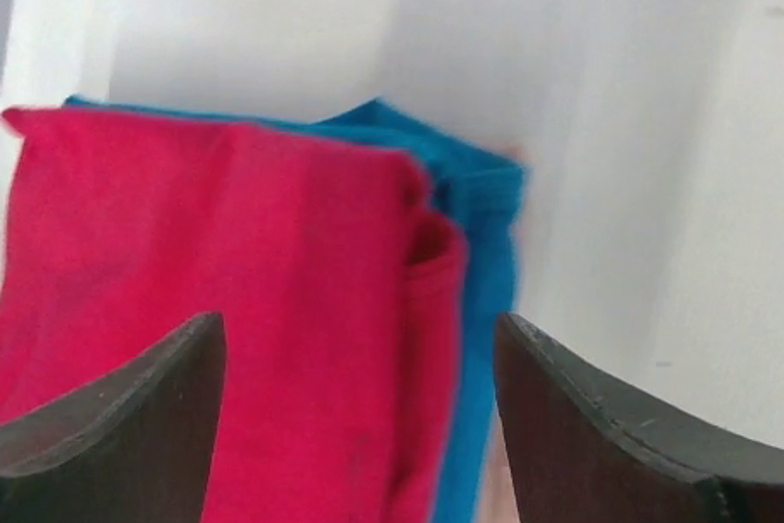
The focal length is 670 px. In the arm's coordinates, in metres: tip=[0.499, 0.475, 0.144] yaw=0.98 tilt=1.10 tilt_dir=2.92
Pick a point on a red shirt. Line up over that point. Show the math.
Red shirt: pixel (291, 351)
Going straight down, the gripper lands at: (540, 318)
Offset right in the image ≈ -0.058 m
Offset up in the image ≈ -0.011 m
Image right, in the arm's axes = (cos(yaw), sin(yaw)) = (cos(0.98), sin(0.98)) = (0.557, 0.830)
Image up, in the arm's axes = (-sin(yaw), cos(yaw)) = (-0.830, 0.557)
Move = offset right * image right + offset up * image up = -0.058 * (0.557, 0.830) + (-0.011) * (-0.830, 0.557) = (-0.023, -0.054) m
Target = tip + move = (0.499, 0.475) + (-0.023, -0.054) = (0.476, 0.421) m
Length of the move = sqrt((-0.023)^2 + (-0.054)^2) = 0.059 m
Already lined up (within 0.02 m)? 0.059 >= 0.02, so no
